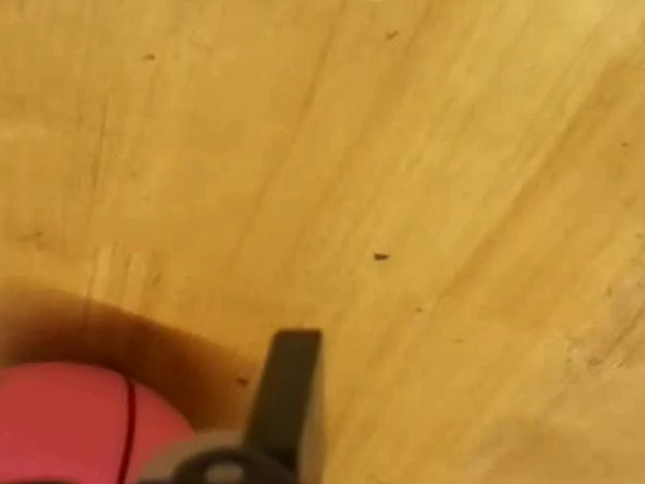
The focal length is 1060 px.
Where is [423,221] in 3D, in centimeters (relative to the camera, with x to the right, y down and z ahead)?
(3.1, -0.6, 31.6)

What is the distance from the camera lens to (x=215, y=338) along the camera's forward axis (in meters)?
0.378

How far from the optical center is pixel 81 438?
13.52 inches

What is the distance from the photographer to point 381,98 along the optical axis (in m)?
0.283

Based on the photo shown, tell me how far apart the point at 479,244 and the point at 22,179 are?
141 mm

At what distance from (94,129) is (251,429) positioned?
0.652 feet

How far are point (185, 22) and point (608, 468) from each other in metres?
0.239

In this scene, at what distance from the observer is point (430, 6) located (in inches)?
10.15

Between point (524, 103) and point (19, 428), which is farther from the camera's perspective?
point (19, 428)

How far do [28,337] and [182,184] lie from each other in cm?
11.3

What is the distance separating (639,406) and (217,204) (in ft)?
0.542

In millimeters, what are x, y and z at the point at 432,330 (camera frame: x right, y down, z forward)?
(37, 30, 355)

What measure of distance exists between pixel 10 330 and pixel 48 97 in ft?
0.398

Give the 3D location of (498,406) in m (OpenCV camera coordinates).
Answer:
(0.064, 0.060, 0.382)

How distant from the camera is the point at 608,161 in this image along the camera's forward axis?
0.284 meters

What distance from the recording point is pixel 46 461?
1.103 feet

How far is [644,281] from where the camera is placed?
1.045 ft

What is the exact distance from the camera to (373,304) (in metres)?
0.350

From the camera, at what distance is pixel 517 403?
378 millimetres
